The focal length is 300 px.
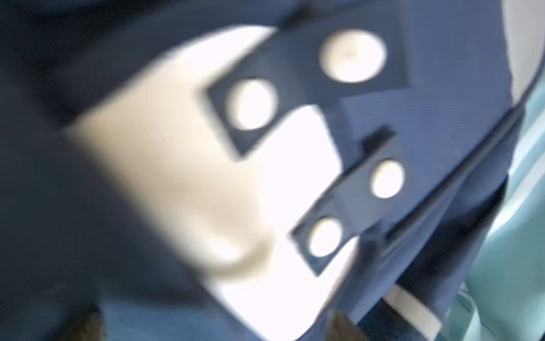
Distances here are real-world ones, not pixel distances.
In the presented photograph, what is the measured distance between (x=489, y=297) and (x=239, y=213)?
0.795 feet

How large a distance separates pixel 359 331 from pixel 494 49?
121mm

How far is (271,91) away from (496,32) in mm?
107

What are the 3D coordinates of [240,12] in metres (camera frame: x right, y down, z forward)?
(-0.008, -0.036, 0.072)

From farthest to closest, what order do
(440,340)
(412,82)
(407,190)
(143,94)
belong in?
1. (440,340)
2. (407,190)
3. (412,82)
4. (143,94)

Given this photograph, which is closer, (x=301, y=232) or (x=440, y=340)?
(x=301, y=232)

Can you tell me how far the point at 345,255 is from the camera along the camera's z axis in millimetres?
134

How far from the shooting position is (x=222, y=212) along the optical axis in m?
0.094

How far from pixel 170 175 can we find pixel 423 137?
102 mm

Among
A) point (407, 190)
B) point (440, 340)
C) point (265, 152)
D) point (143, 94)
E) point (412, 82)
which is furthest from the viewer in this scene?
point (440, 340)

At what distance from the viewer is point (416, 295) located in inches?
6.99

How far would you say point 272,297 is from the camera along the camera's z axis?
0.114 m

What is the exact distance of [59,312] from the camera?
7.6cm

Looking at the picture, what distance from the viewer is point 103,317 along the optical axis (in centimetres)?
8.4

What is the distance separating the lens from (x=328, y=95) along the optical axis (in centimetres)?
9.8

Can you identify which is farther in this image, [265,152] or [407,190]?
[407,190]

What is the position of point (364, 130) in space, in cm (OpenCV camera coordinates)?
(3.2, -1.4, 11.5)

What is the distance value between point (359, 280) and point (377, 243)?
0.056ft

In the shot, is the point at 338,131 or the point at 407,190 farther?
the point at 407,190

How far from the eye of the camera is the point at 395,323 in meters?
0.174

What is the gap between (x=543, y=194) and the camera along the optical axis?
237mm

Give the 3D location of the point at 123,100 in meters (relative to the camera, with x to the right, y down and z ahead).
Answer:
(-0.038, -0.016, 0.070)

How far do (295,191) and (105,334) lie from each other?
0.241 ft
